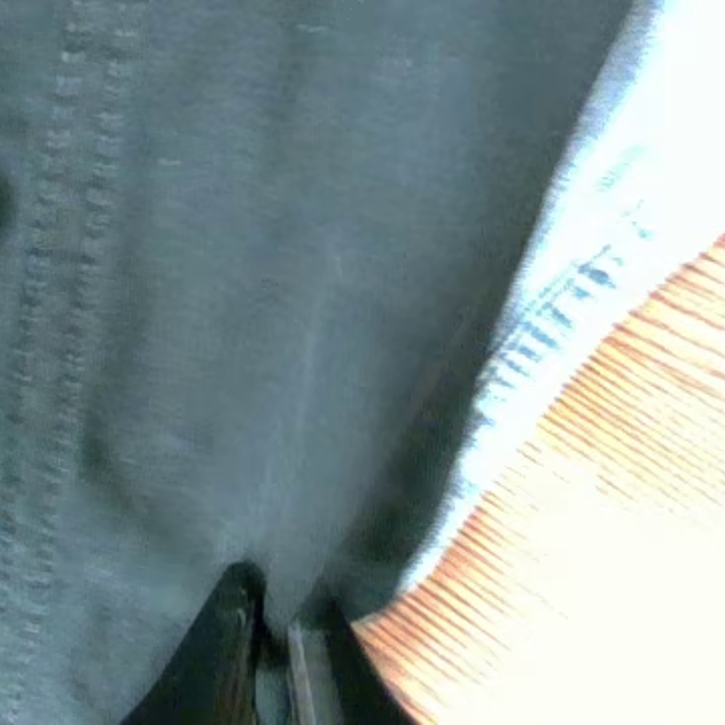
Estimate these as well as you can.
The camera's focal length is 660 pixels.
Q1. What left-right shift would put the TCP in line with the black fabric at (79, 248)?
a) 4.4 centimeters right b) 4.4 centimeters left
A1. b

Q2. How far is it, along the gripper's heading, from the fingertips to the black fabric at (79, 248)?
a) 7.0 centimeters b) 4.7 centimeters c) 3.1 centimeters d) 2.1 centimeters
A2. a

